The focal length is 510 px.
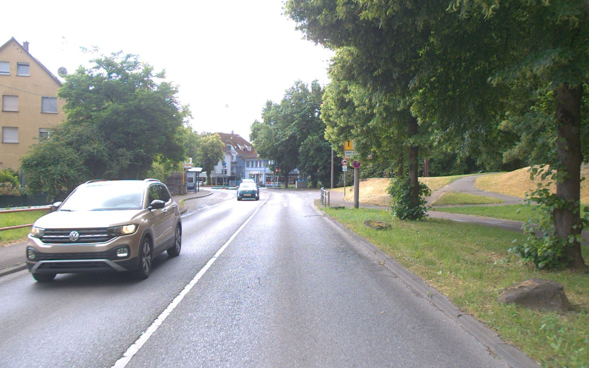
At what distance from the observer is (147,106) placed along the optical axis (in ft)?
77.2

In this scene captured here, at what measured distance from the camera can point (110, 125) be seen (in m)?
25.6

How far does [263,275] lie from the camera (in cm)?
832

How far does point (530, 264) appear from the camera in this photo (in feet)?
29.6

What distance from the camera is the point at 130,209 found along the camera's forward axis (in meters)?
8.78

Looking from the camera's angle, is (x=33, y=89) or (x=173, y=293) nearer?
(x=173, y=293)

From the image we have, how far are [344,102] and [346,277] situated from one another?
1145cm

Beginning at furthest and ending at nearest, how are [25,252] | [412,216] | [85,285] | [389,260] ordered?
[412,216] → [25,252] → [389,260] → [85,285]

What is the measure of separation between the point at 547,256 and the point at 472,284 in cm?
255

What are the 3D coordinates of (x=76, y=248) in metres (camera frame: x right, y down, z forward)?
(-3.41, 0.96, 7.99)

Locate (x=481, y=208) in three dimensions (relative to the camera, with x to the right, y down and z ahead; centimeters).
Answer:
(1023, 129, 2776)

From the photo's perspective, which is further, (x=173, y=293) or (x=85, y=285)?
(x=85, y=285)

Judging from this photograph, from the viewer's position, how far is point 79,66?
2538 cm

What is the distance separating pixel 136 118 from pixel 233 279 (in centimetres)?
1774

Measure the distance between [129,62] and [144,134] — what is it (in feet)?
11.8

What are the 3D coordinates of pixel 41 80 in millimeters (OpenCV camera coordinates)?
(-21397, -8380, 43130)

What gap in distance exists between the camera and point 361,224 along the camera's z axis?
16.0m

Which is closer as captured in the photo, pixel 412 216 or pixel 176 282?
pixel 176 282

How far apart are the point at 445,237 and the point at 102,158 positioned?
51.3 feet

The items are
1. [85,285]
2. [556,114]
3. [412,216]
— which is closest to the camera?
[85,285]

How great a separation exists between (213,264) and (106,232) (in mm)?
2143

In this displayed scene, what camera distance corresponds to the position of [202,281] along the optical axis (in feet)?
25.6

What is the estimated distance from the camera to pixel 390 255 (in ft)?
32.6
